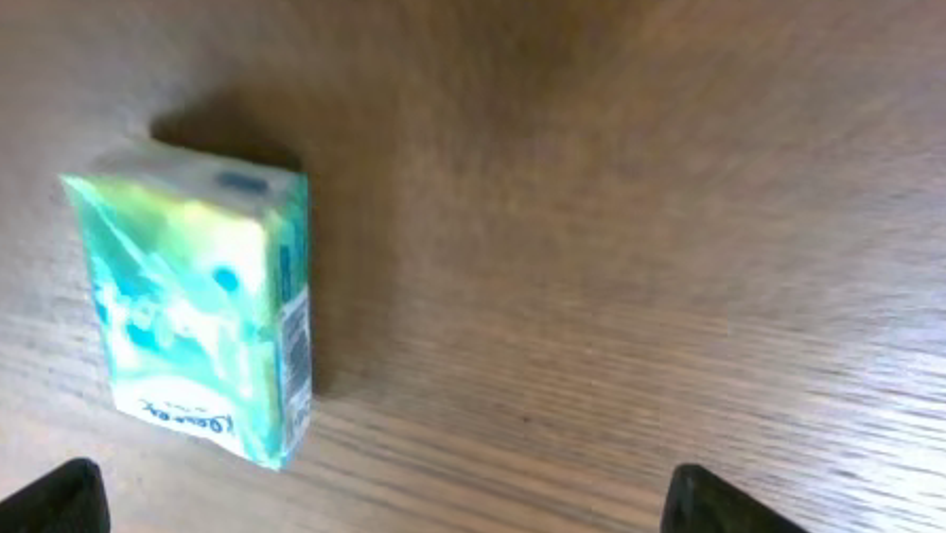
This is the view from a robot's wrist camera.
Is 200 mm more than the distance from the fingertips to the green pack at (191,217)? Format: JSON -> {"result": true}
